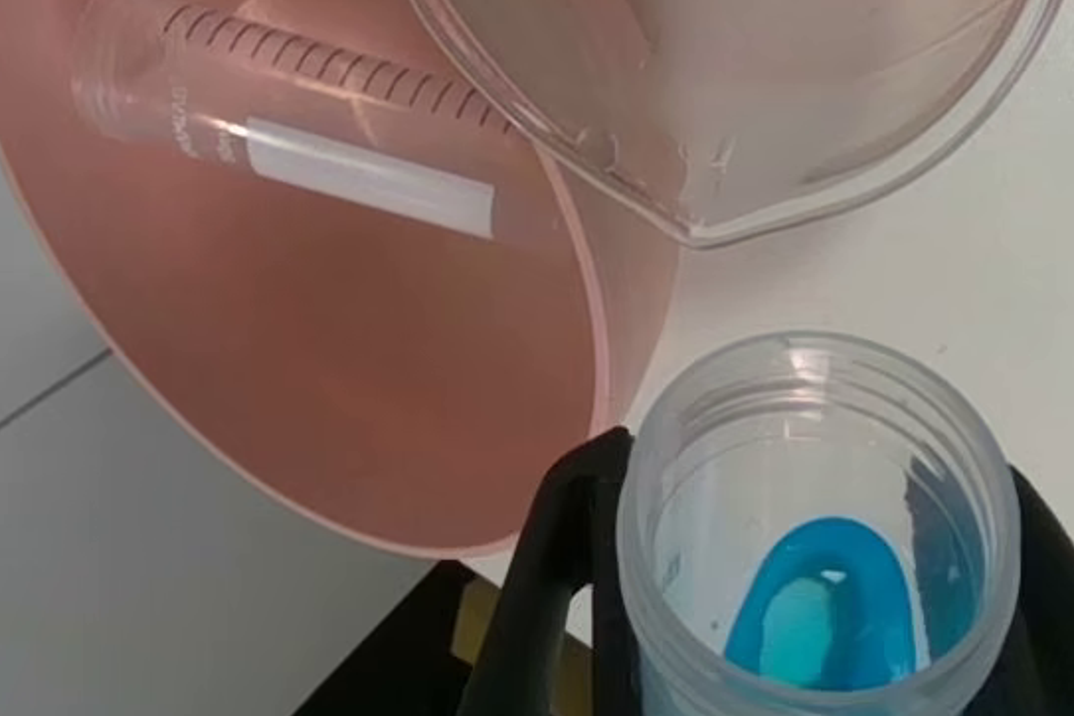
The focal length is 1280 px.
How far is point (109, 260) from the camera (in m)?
0.285
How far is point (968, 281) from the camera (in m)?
0.258
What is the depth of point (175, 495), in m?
0.536
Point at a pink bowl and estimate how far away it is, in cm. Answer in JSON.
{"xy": [390, 358], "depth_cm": 30.5}
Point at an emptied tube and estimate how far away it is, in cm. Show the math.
Location: (355, 127)
Endpoints: (308, 189), (347, 50)
Apparent size = sqrt((347 - 308)^2 + (189 - 50)^2) = 144 px
Physical size: about 2.8 cm
Depth = focal length * physical size / apparent size = 1280 * 2.8 / 144 = 24.9 cm
